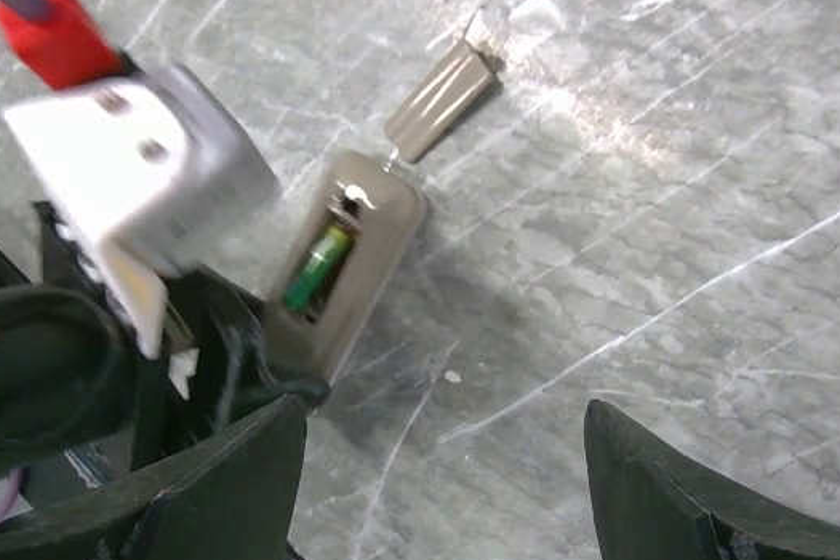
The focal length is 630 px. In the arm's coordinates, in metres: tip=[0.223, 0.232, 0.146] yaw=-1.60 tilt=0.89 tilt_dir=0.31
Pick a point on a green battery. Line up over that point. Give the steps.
Green battery: at (330, 248)
Going straight down, the gripper lands at: (575, 365)
Offset right in the image ~ -0.113 m
Offset up in the image ~ 0.053 m
Image right, in the arm's axes = (cos(yaw), sin(yaw)) = (cos(-1.60), sin(-1.60)) = (-0.029, -1.000)
Image up, in the arm's axes = (-sin(yaw), cos(yaw)) = (1.000, -0.029)
Move = offset right * image right + offset up * image up = -0.113 * (-0.029, -1.000) + 0.053 * (1.000, -0.029) = (0.056, 0.111) m
Goal = tip + move = (0.223, 0.232) + (0.056, 0.111) = (0.279, 0.343) m
Distance to move = sqrt(0.056**2 + 0.111**2) = 0.124 m
Already lined up (within 0.02 m)? 0.124 >= 0.02, so no
